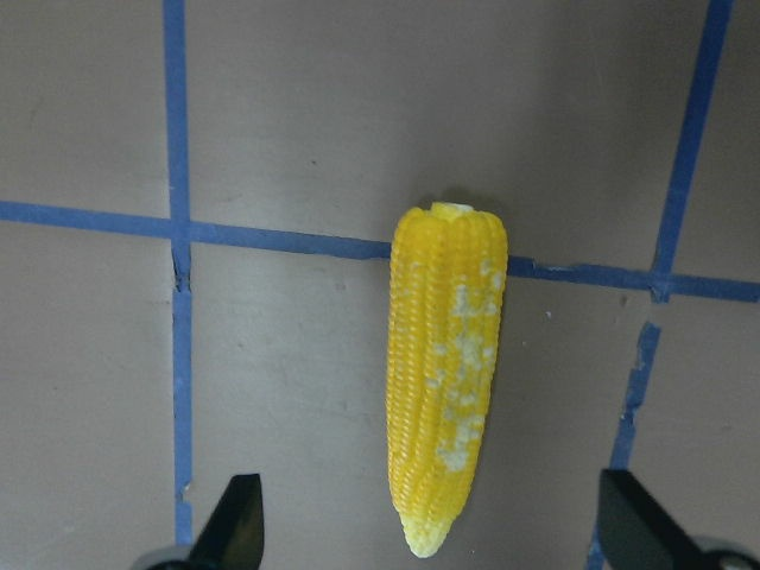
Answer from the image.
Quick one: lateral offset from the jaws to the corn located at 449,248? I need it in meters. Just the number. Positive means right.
+0.014

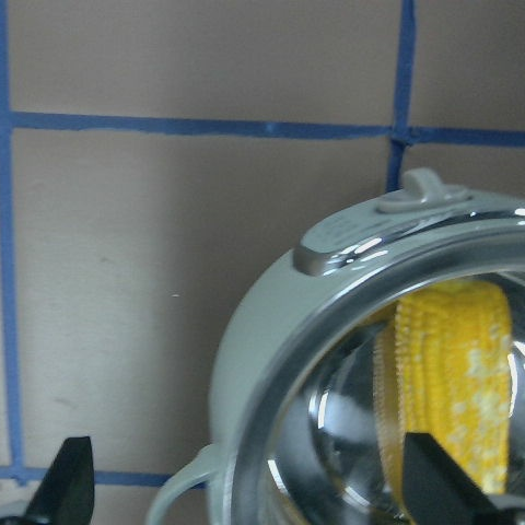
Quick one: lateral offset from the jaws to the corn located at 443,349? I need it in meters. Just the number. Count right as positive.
+0.099

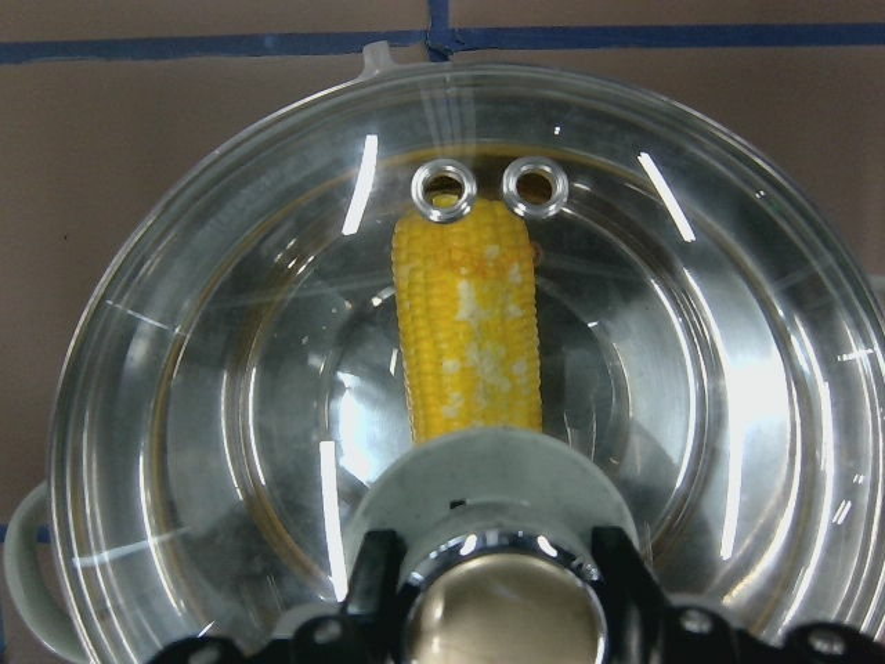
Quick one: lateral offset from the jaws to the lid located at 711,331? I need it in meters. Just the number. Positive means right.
+0.088

